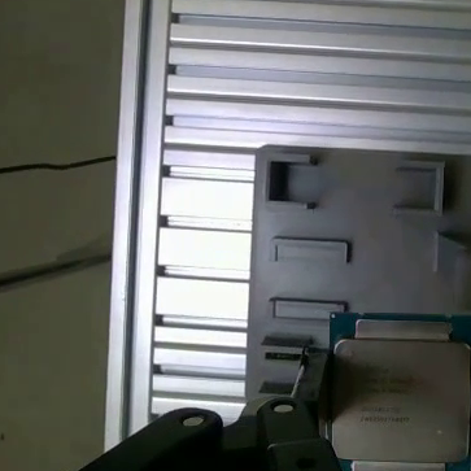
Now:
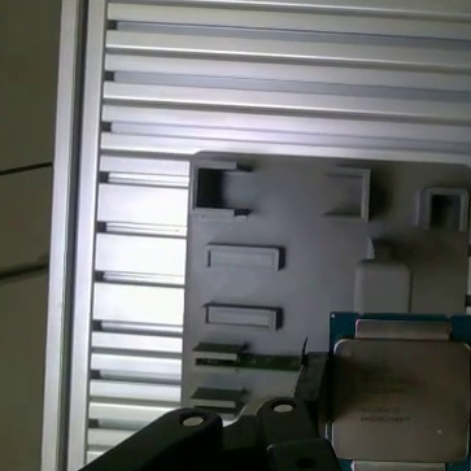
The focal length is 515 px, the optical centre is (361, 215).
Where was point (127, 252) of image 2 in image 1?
[191, 246]
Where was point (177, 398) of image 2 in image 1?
[240, 393]
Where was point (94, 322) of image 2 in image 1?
[156, 316]
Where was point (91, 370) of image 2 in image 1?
[153, 365]
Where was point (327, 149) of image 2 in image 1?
[394, 143]
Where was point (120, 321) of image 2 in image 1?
[182, 315]
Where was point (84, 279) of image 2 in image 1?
[147, 273]
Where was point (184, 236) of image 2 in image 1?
[250, 230]
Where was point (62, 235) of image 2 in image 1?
[125, 229]
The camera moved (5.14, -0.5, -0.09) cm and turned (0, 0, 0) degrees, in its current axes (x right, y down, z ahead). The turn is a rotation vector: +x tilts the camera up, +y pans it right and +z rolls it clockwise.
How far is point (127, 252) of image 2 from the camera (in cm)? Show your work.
In image 1: (191, 246)
Lens distortion: small
Corrected for the turn = (191, 246) rotated by (0, 0, 0) degrees = (191, 246)
Disparity in x = 191 - 127 = 64 px
Pixels from centre = 191 - 361 = -170 px
Depth = (focal length * move right - pixels from centre * move ahead) / disparity = (515 * 5.14 - (-170) * (-0.09)) / 64 = (2647.1 - 15.3) / 64 = 2631.8 / 64 = 41.1 cm
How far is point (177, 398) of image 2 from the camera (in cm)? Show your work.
In image 1: (240, 393)
Lens distortion: small
Corrected for the turn = (240, 393) rotated by (0, 0, 0) degrees = (240, 393)
Disparity in x = 240 - 177 = 63 px
Pixels from centre = 240 - 361 = -121 px
Depth = (focal length * move right - pixels from centre * move ahead) / disparity = (515 * 5.14 - (-121) * (-0.09)) / 63 = (2647.1 - 10.89) / 63 = 2636.21 / 63 = 41.8 cm
